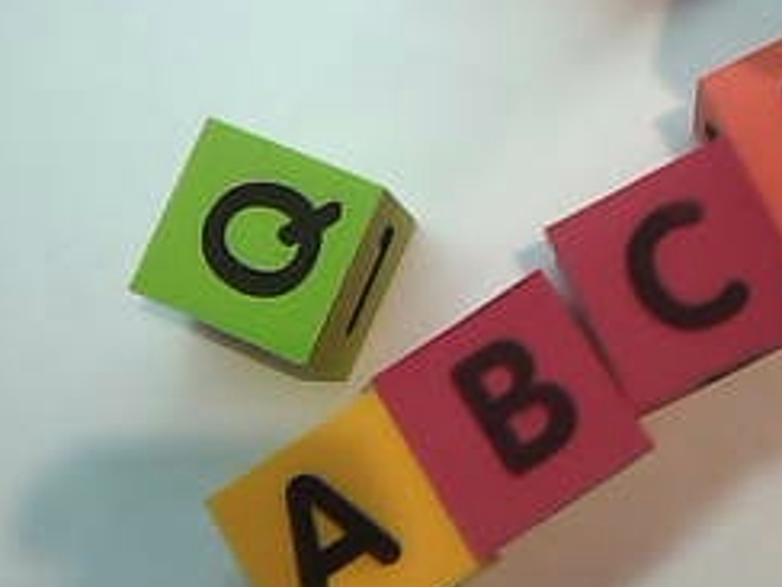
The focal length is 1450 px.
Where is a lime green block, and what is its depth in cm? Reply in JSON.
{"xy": [280, 245], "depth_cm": 36.7}
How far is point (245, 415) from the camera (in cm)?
40.9
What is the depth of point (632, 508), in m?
0.39
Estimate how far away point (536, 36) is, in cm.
42.0
